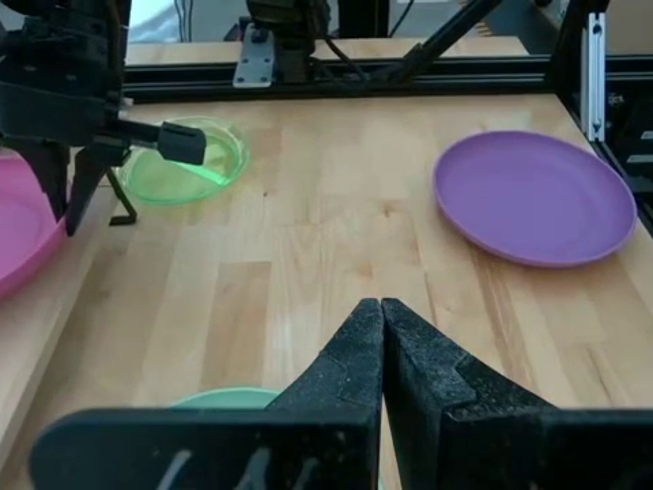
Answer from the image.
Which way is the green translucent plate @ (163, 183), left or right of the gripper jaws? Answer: Left
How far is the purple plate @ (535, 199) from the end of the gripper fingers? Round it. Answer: 0.41m
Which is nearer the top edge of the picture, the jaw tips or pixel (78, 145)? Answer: Pixel (78, 145)
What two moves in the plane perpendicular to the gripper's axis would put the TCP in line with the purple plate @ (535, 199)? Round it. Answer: Right by 0.19m / down by 0.05m
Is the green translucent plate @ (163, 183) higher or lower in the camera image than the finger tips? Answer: Higher
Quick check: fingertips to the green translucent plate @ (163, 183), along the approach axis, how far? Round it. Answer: 0.38m
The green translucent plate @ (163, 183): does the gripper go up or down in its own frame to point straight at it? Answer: Down
